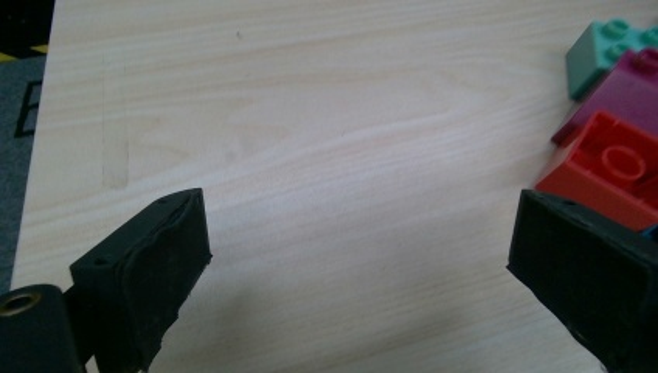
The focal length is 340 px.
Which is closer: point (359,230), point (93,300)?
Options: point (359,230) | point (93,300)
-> point (93,300)
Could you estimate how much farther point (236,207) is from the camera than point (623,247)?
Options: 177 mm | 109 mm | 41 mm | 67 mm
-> 67 mm
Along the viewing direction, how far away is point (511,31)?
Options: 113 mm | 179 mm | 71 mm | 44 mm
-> 179 mm
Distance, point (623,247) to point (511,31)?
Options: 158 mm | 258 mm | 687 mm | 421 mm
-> 158 mm
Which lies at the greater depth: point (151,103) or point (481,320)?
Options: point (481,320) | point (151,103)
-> point (151,103)
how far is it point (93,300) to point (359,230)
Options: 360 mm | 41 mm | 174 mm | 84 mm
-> 84 mm
